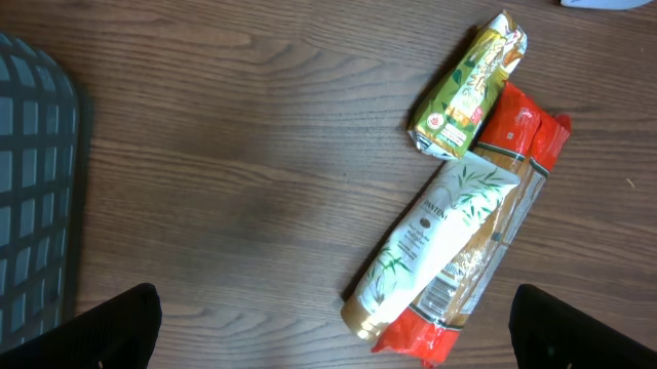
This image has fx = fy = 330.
how much further forward from fingertips to the green packet at <448, 118>
(Unit: mm)
Roughly 228 mm
distance left right from fingers to the green packet at <448, 118>? (Unit: mm)
Right: 108 mm
